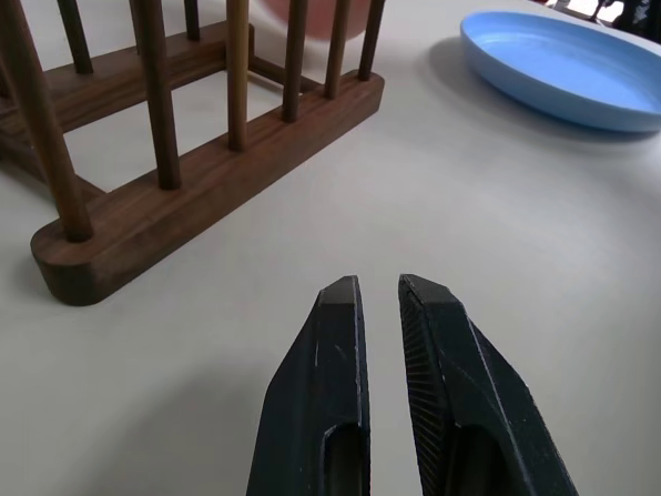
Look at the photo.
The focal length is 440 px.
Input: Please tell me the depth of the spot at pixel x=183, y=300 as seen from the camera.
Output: Relative to the camera, the spot at pixel x=183, y=300 sits at a depth of 161 millimeters.
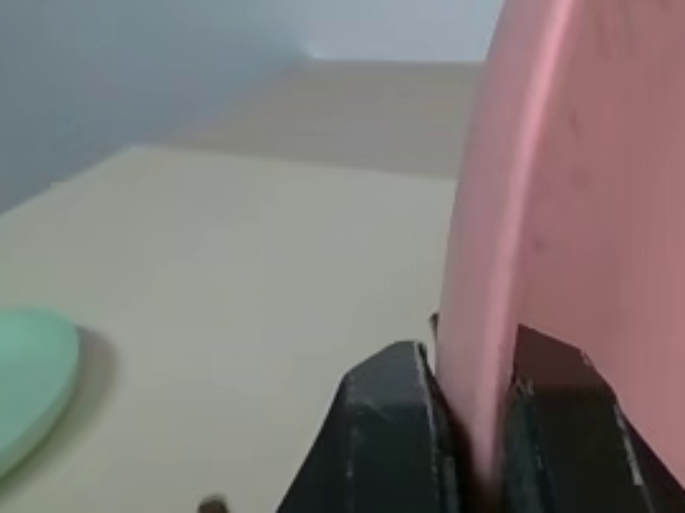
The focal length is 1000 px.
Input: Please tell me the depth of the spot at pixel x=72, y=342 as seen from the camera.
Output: Relative to the camera, the spot at pixel x=72, y=342 sits at a depth of 557 millimeters.
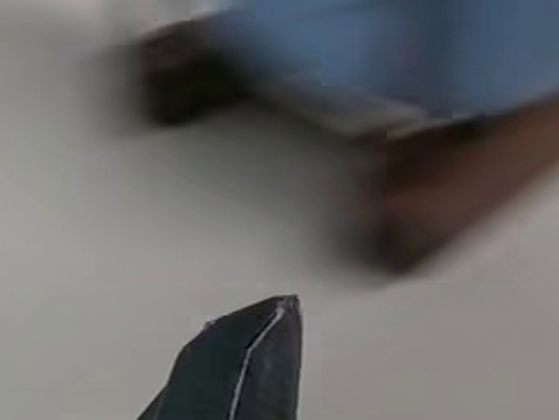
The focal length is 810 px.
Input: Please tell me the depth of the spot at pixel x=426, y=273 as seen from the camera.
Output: Relative to the camera, the spot at pixel x=426, y=273 sits at a depth of 200 millimeters.
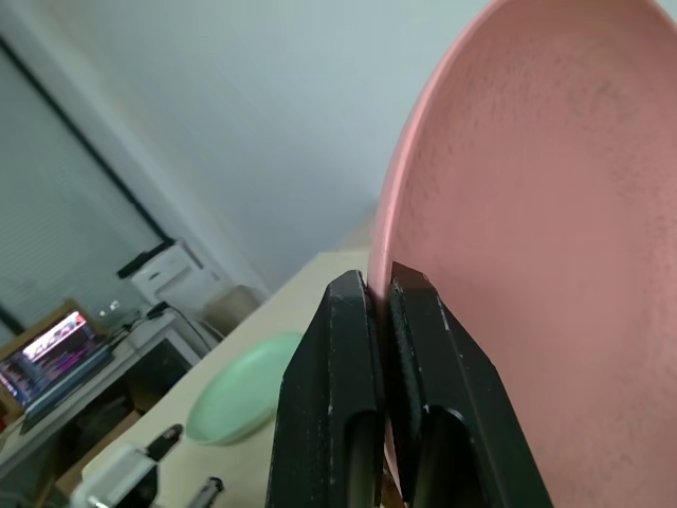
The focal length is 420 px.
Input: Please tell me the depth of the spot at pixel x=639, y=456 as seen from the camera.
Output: Relative to the camera, the spot at pixel x=639, y=456 sits at a depth of 137 millimeters.
